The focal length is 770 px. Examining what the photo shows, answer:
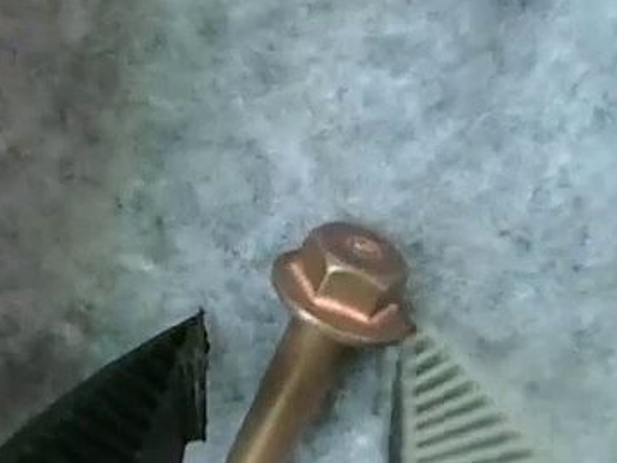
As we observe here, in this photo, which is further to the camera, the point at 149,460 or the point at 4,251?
the point at 4,251

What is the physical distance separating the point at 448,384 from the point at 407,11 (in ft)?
0.165

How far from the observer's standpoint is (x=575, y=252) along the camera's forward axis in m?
0.121

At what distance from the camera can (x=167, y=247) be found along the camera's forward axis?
0.120 m

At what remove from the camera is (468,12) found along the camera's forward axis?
0.106 m

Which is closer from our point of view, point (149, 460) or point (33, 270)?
point (149, 460)

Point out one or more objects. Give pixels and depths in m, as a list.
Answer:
- copper bolt [295,396]: 0.120 m

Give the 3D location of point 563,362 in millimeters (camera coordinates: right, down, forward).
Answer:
(41, 21, 128)

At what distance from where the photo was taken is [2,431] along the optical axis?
0.134 m

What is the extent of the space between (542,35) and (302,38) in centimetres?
3.2

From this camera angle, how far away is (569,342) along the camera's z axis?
127 mm

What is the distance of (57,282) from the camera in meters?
0.122

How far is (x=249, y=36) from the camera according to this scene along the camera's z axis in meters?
0.107

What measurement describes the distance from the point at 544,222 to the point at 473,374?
2.8cm

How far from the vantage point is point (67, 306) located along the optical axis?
0.407ft

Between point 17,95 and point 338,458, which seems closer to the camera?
point 17,95

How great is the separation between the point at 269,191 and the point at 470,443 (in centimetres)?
4.6

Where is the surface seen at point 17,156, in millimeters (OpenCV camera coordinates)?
(-44, -11, 114)
